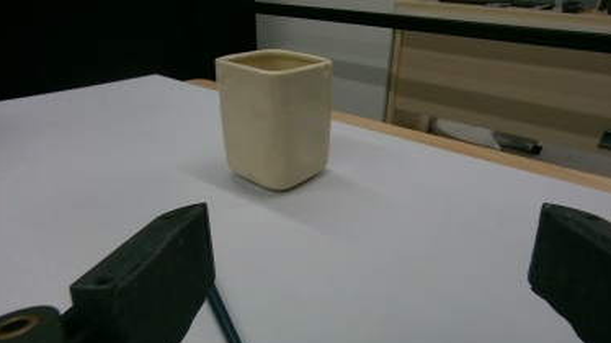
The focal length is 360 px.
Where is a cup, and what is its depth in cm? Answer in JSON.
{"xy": [273, 116], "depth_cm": 27.7}
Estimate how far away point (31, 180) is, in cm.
32.1
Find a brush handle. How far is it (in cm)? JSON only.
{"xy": [232, 337], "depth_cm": 18.4}
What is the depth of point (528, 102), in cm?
127.2
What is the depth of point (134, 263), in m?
0.065
